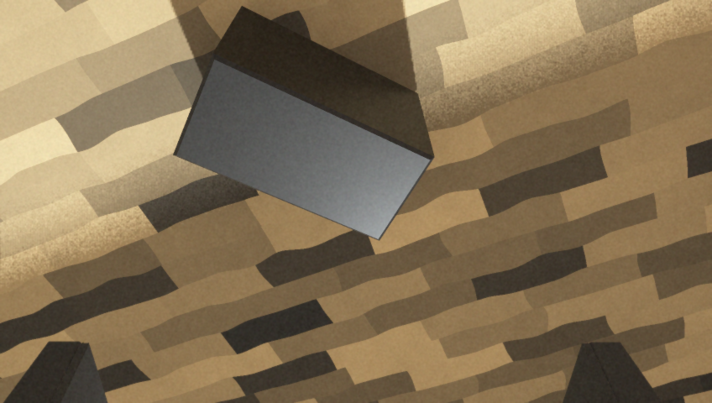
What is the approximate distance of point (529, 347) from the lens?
1.262 ft

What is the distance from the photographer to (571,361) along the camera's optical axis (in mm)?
392

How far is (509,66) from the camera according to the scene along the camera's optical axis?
0.283 meters

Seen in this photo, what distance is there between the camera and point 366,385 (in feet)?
1.321

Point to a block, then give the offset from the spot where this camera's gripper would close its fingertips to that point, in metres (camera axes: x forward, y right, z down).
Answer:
[306,126], offset (0.095, -0.015, -0.067)

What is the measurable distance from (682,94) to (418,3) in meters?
0.141

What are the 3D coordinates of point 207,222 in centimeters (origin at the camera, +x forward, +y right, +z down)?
(33.0, -8.3, 1.2)

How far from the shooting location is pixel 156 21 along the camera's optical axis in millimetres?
270

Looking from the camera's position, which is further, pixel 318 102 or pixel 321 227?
pixel 321 227

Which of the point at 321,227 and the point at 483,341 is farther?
the point at 483,341

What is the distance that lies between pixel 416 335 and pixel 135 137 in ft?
0.681

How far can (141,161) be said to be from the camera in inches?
12.14

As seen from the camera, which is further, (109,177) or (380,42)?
(109,177)

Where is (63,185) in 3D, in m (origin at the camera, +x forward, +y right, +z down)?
(0.315, -0.157, -0.009)

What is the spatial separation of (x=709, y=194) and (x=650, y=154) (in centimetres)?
4.7

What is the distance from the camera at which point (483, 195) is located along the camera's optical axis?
1.056 feet

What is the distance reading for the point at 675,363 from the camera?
39.5 centimetres

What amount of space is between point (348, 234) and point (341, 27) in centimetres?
11.8
